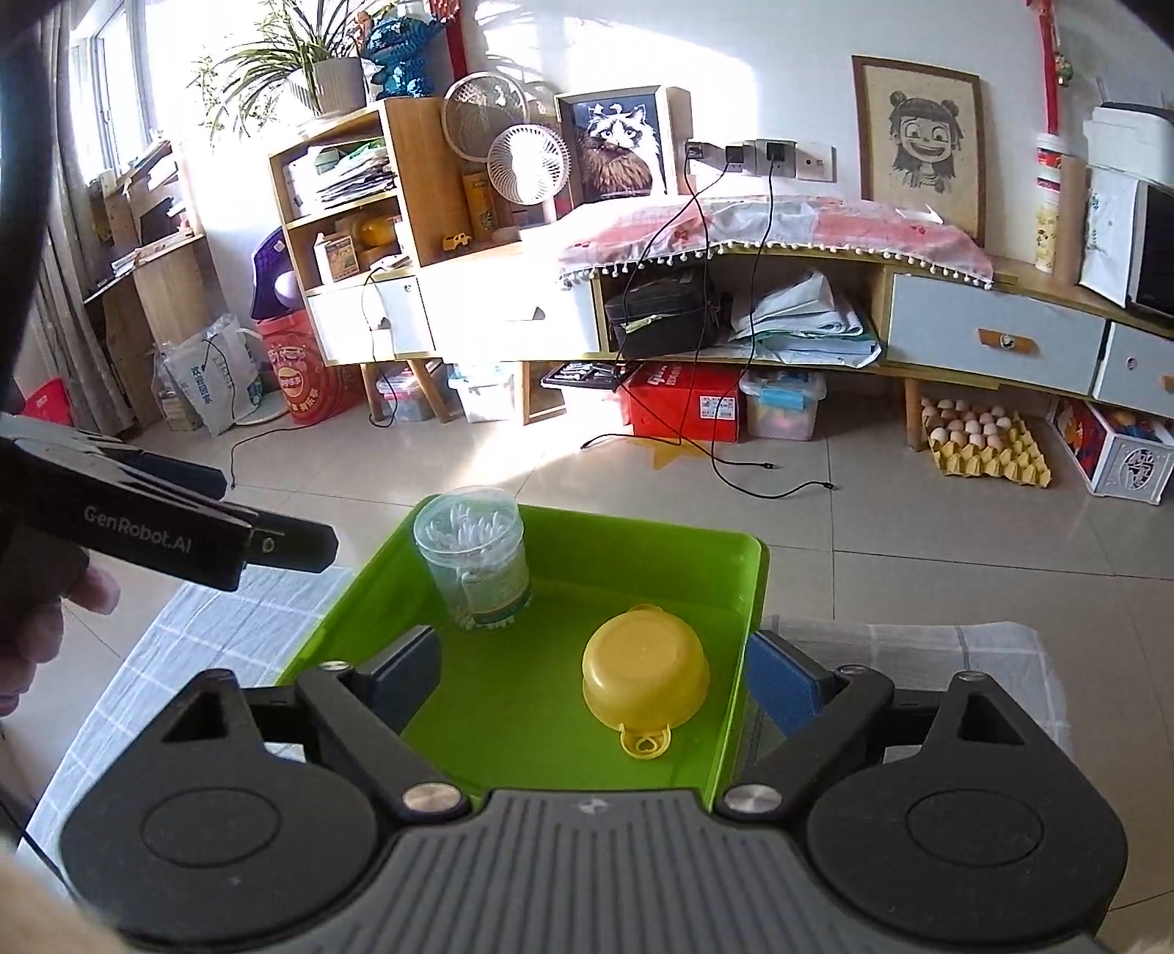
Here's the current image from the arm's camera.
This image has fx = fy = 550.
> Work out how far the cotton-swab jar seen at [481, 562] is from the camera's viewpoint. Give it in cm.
33.4 cm
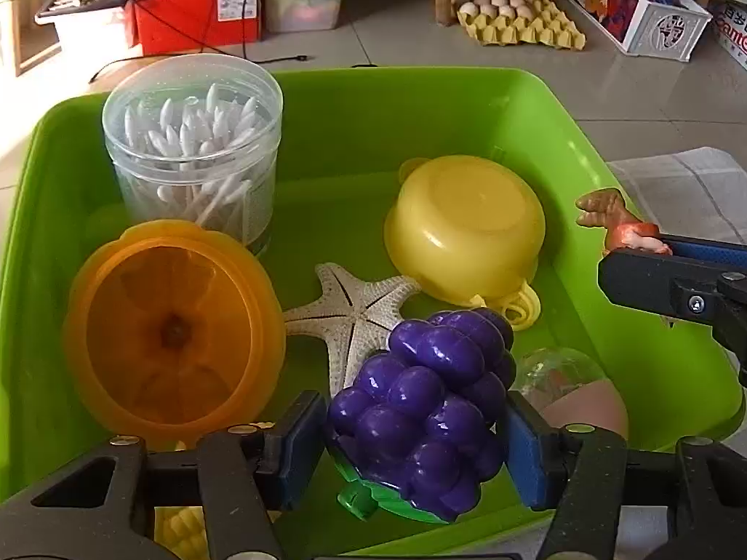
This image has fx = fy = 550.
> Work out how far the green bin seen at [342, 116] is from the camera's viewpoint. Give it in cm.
25.3 cm
